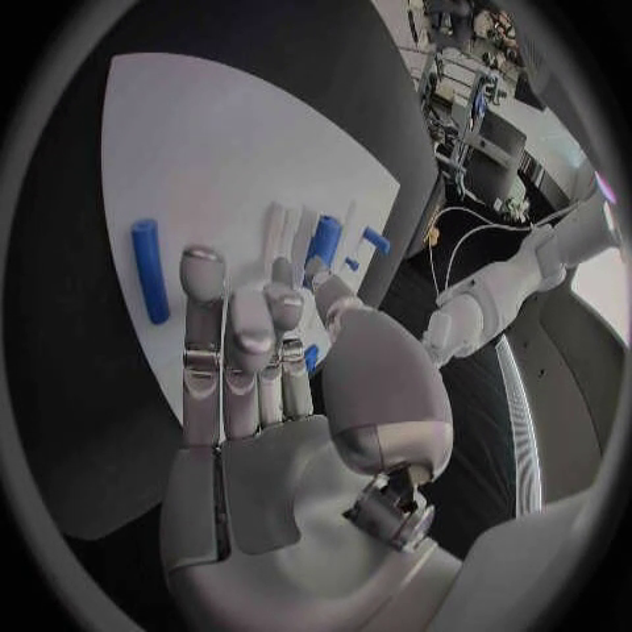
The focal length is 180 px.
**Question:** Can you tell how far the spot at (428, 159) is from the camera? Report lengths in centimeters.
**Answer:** About 32.4 centimetres.

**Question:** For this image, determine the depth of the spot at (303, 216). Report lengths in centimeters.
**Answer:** About 15.1 centimetres.

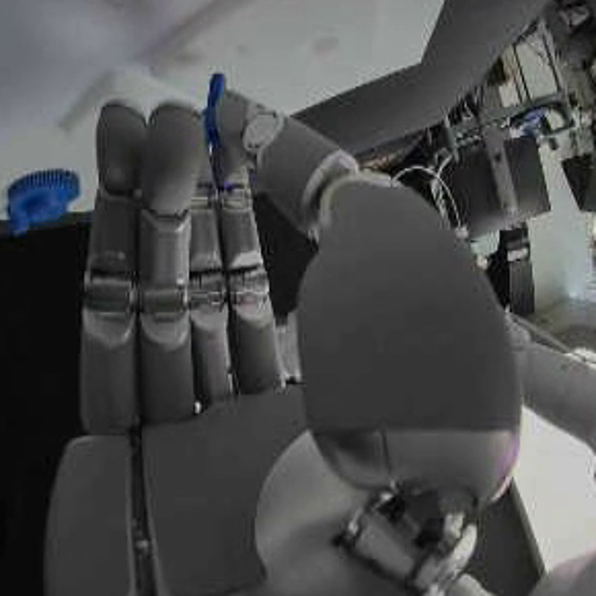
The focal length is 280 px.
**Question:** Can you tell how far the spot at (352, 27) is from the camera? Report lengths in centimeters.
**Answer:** About 12.0 centimetres.

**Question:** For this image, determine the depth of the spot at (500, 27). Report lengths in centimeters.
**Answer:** About 15.4 centimetres.

